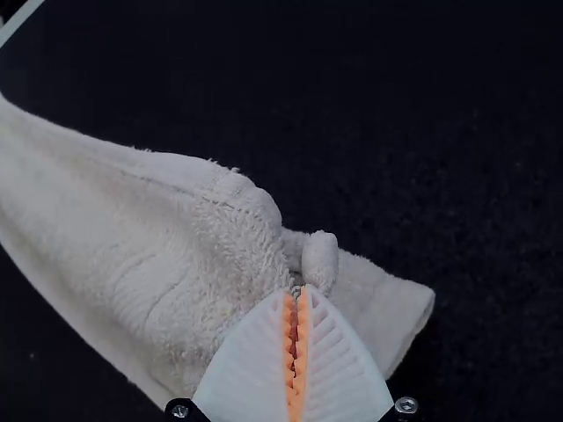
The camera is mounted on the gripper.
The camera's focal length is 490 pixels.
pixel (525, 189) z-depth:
18.7 centimeters
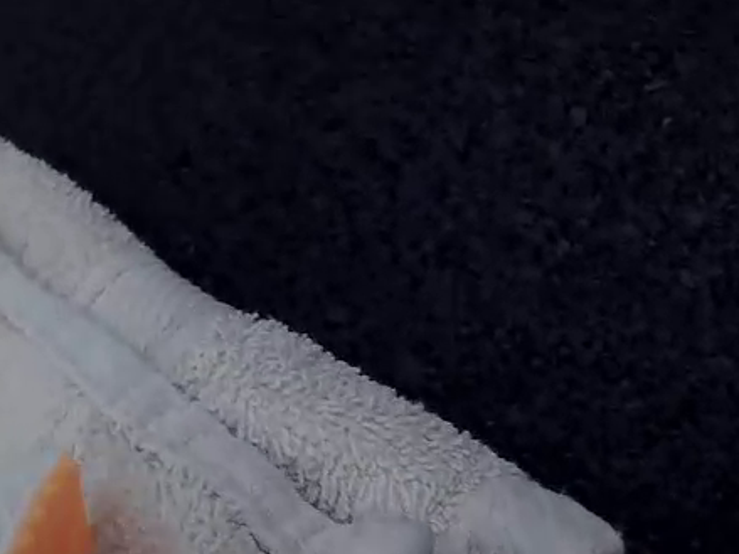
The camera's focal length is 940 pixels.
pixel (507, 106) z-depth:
14.2 centimeters
